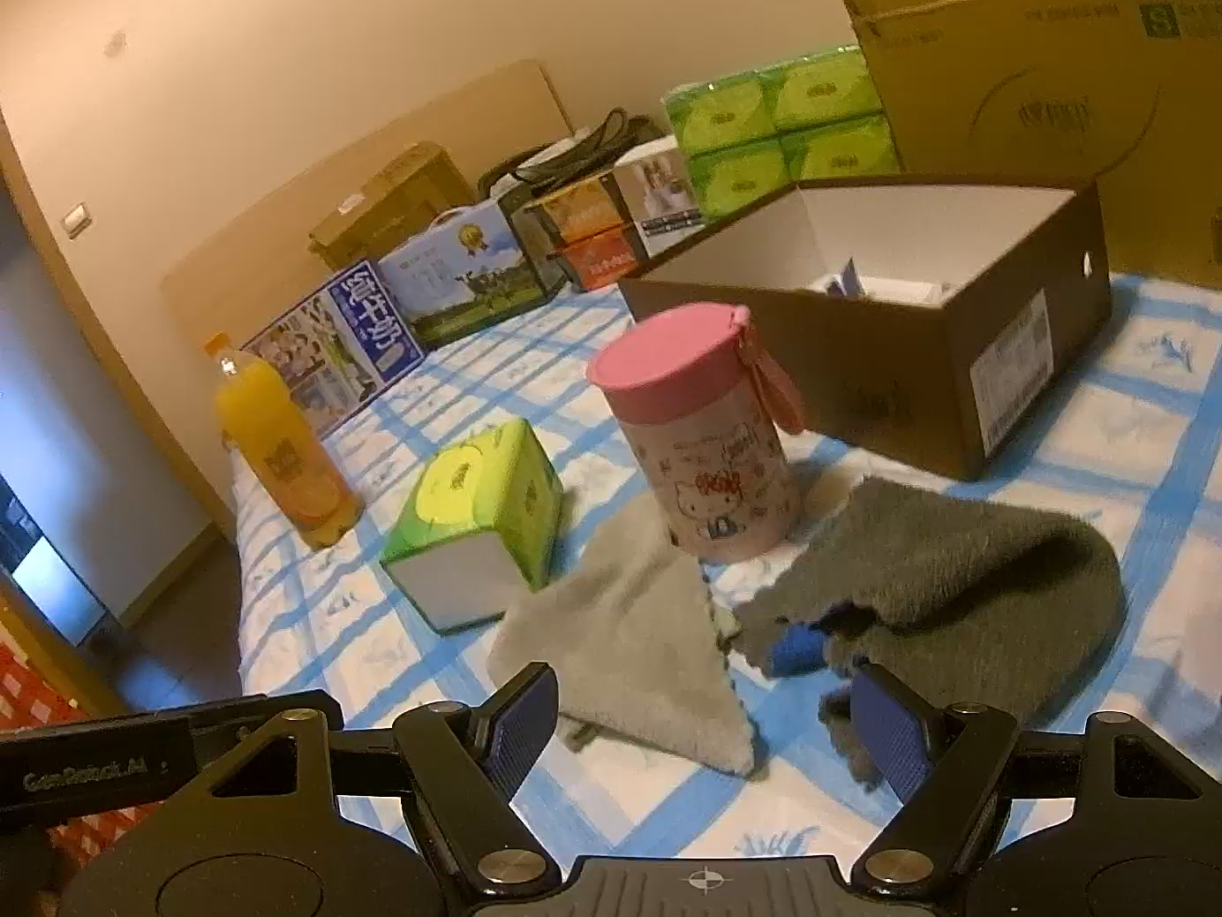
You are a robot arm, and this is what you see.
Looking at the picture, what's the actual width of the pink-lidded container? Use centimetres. approximately 10.0 cm
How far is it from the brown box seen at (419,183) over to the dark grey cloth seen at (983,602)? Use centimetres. approximately 176.1 cm
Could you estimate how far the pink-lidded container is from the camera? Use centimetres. approximately 34.8 cm
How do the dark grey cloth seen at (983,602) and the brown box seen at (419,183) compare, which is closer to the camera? the dark grey cloth
